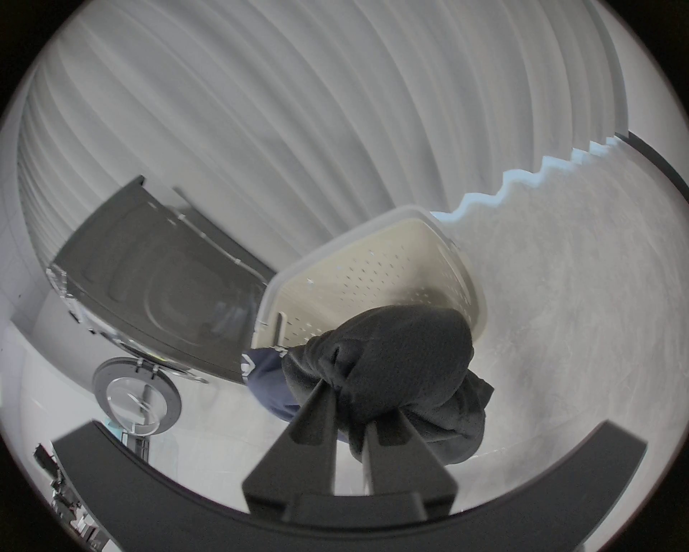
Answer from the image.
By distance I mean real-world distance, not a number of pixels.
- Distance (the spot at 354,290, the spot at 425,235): 22.7 cm
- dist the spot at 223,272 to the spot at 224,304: 11.3 cm
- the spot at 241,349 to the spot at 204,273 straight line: 26.4 cm
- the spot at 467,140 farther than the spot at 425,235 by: 17.2 cm
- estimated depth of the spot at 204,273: 49.5 cm
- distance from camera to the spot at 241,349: 51.6 cm
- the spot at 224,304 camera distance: 52.6 cm
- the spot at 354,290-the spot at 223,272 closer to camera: The spot at 354,290
